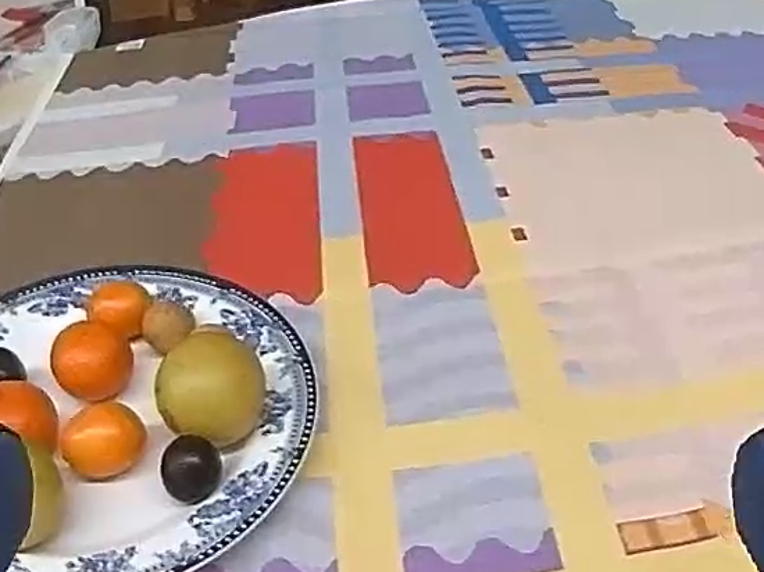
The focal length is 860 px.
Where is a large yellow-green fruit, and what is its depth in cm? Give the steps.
Pixel: (210, 386)
Edges: (159, 368), (263, 401)
Apparent span = sqrt((263 - 159)^2 + (401 - 368)^2) = 109 px
True span ≈ 4.6 cm
Distance from the camera = focal length * true span / apparent span = 860 * 4.6 / 109 = 36.3 cm
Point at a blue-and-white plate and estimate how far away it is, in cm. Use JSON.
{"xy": [125, 537], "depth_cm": 31.1}
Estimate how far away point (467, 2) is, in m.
0.848
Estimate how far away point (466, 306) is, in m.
0.439
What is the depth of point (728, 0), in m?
0.826
